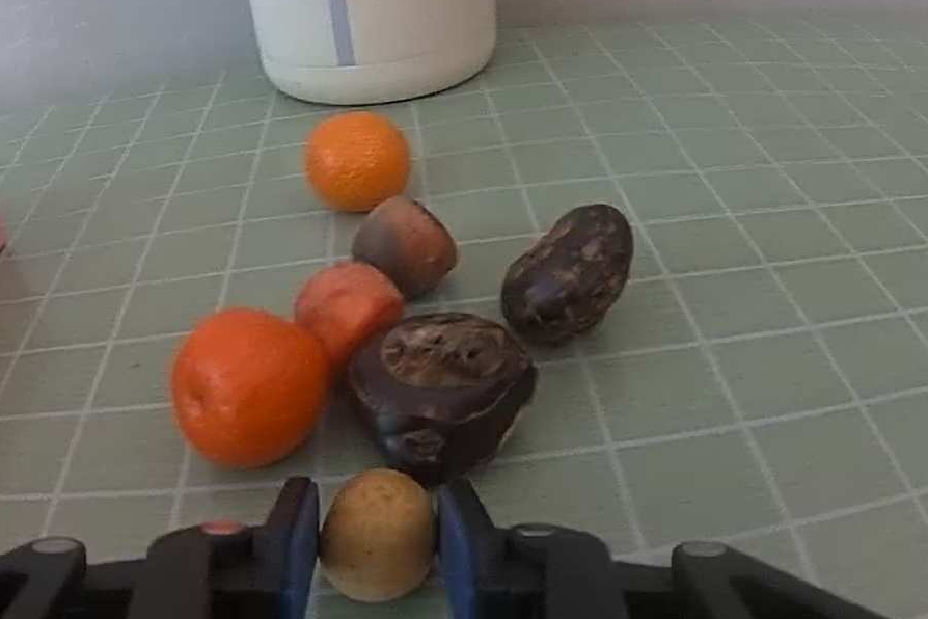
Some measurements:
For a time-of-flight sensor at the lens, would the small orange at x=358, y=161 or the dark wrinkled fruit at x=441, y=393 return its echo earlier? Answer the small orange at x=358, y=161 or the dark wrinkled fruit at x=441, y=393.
the dark wrinkled fruit
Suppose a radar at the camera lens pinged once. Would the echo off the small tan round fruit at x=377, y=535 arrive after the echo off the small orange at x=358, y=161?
no
